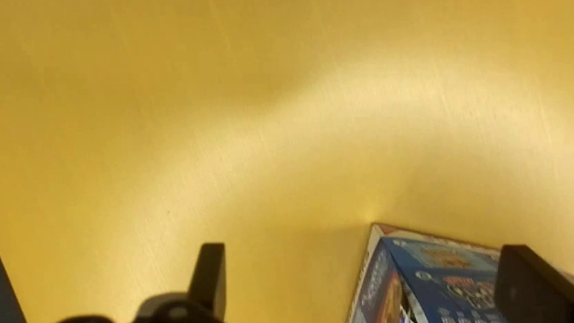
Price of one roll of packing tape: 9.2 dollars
Q1. Distance between the box at (445, 279) and pixel (14, 221) please
Report lengths in cm.
A1. 49.4 centimetres

Q2. How far does pixel (271, 171) lie from the point of view of this shot (cm)?
A2. 60.3 centimetres

Q3. Pixel (88, 310) is it farther from camera than the box at (445, 279)?
A3. Yes

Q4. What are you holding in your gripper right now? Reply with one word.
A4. Nothing

Q5. Taking depth into account, what's the distance between pixel (271, 171) and pixel (282, 249) (cm)?
A5. 9.9 centimetres

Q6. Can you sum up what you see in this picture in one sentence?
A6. A mostly bare, yellowish wood-look surface fills the view, with a blue printed box at the lower right and dark gripper fingers along the bottom edge.

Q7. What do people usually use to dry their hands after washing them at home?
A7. A hand towel

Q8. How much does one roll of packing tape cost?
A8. One roll of packing tape costs 9.2 dollars.

